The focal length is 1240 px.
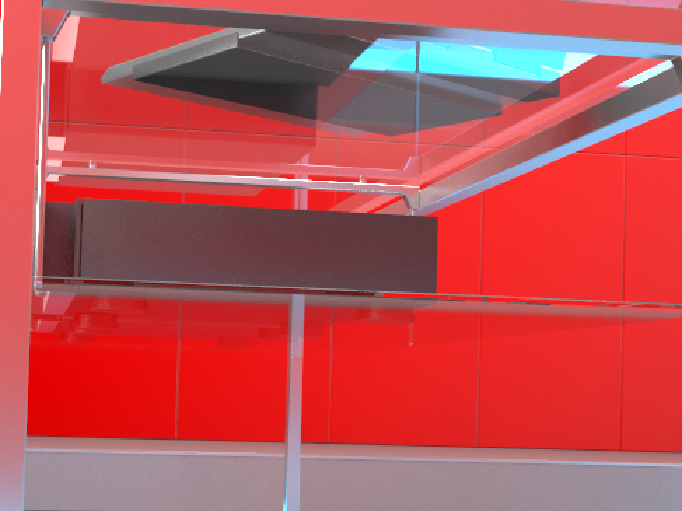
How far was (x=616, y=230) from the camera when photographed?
171 inches

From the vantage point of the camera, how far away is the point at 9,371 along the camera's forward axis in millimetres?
752

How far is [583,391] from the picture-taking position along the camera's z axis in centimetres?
425

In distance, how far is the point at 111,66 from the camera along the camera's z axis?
42.5 inches

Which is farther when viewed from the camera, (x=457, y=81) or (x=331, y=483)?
(x=331, y=483)

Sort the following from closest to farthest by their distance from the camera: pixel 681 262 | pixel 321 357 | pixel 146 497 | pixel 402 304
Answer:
pixel 402 304 < pixel 146 497 < pixel 321 357 < pixel 681 262

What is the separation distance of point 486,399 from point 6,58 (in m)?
3.51

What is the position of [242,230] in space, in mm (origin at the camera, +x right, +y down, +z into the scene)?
(-88, -23, 1119)

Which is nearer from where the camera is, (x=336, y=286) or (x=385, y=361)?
(x=336, y=286)

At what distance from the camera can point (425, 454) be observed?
11.5 ft

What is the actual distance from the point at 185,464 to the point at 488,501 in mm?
807

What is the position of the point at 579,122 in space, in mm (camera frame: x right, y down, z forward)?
(219, -122, 1199)

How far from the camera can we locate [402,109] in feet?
4.06

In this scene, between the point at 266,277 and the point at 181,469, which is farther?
the point at 181,469

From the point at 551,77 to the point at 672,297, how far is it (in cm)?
340

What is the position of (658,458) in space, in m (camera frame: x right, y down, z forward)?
(0.94, 0.61, 3.78)

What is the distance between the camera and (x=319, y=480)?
318 cm

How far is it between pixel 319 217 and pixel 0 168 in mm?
422

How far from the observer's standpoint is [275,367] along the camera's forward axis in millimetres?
3990

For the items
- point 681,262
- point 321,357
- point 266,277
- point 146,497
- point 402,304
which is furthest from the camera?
point 681,262

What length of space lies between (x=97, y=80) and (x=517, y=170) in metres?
0.47

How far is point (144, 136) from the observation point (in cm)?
137

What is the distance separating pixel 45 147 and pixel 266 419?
3.16m
